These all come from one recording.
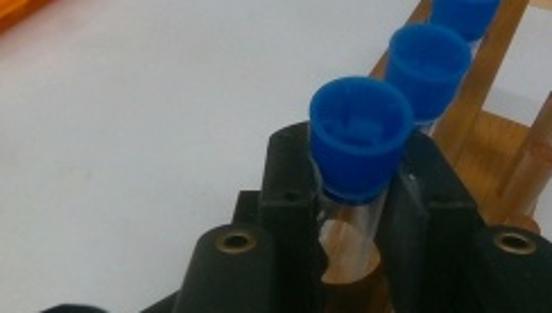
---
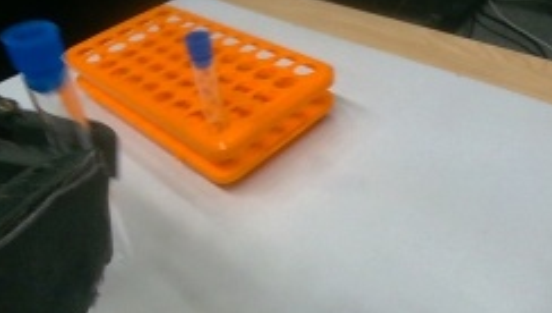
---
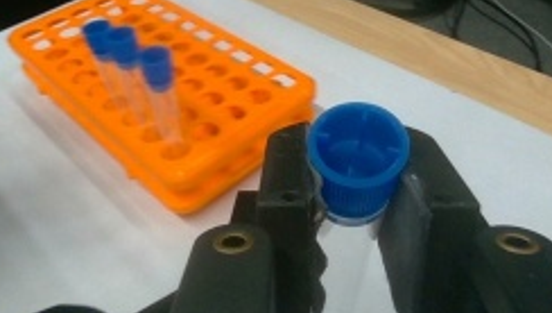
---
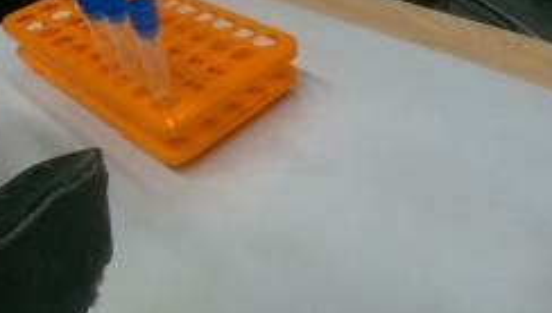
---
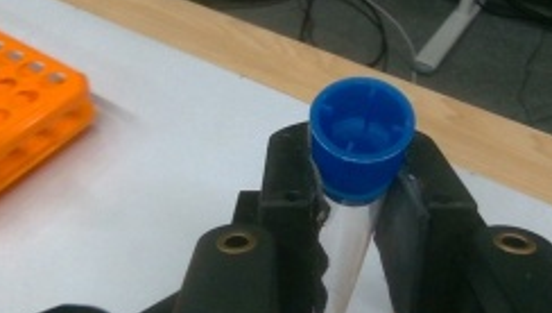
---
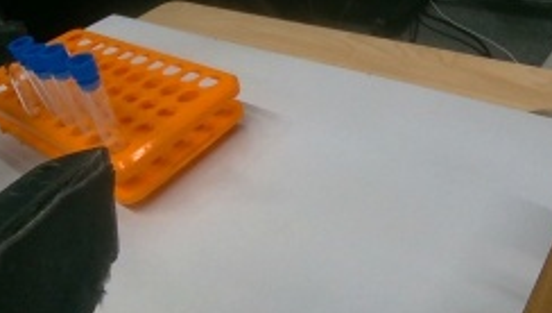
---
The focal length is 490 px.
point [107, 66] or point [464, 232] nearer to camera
Measured from the camera, the closer of point [107, 66] and point [464, 232] is point [464, 232].
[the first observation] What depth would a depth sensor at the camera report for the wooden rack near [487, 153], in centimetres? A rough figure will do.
The depth of the wooden rack near [487, 153] is 22 centimeters.
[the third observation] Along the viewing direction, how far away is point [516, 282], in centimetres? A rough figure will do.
The depth at point [516, 282] is 6 centimeters.
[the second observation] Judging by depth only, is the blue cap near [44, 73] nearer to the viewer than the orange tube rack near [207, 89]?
yes
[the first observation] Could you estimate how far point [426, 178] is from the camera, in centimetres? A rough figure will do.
Measured from the camera, point [426, 178] is 8 centimeters away.
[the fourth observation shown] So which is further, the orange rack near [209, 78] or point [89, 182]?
Depth comparison of the orange rack near [209, 78] and point [89, 182]: the farther is the orange rack near [209, 78].
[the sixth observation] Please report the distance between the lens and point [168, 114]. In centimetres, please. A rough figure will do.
The image puts point [168, 114] at a depth of 37 centimeters.
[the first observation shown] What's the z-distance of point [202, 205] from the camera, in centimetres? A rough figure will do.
Looking through the camera, point [202, 205] is about 23 centimeters away.
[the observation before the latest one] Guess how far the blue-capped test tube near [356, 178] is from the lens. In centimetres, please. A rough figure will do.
Along the camera's viewing axis, the blue-capped test tube near [356, 178] is 8 centimeters out.
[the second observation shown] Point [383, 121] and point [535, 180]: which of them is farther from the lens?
Of point [383, 121] and point [535, 180], the more distant from the viewpoint is point [383, 121].
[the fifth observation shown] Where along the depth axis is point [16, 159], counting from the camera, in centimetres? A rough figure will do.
Judging by eye, point [16, 159] is 32 centimeters from the camera.
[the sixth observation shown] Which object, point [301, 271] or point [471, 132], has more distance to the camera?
Of point [301, 271] and point [471, 132], the camera is farther from point [471, 132].
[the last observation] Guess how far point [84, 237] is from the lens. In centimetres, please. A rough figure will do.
From the lens, point [84, 237] is about 8 centimeters away.
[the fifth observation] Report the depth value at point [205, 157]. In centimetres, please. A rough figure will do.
From the lens, point [205, 157] is about 35 centimeters away.
